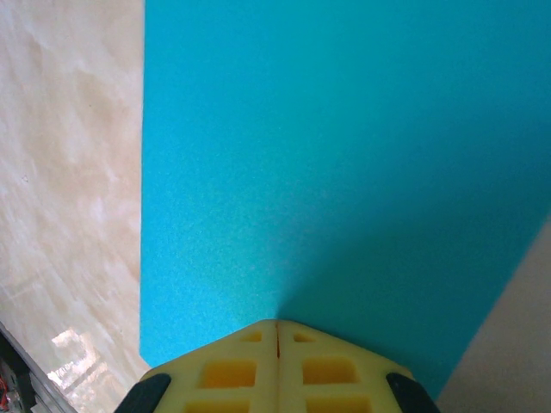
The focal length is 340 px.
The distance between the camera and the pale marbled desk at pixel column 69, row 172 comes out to 5.6 inches.
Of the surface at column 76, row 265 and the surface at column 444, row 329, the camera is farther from the surface at column 76, row 265.
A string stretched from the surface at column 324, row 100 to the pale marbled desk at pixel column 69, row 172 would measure 4.8 inches.
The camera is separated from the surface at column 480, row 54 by 2.0 inches.
